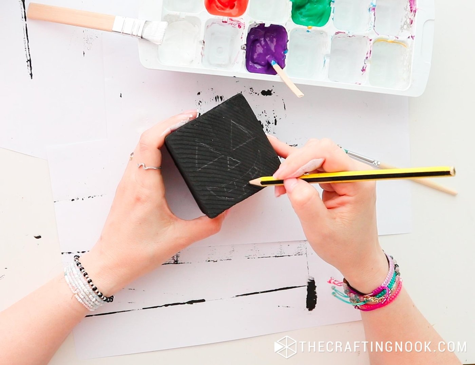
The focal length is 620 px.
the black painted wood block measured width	97 mm
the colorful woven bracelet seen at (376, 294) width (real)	58 mm
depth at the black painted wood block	533 mm
